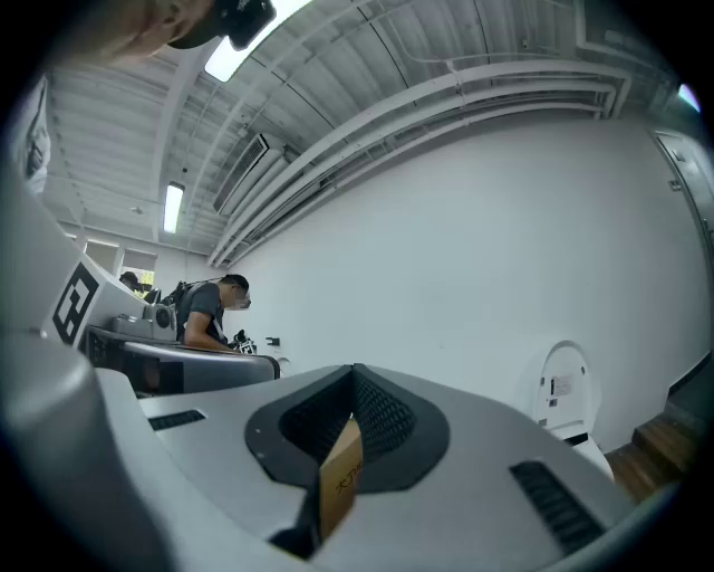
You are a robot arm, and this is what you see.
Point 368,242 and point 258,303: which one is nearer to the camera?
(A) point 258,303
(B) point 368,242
B
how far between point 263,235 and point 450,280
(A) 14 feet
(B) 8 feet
B
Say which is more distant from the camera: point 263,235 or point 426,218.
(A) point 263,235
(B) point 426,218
A
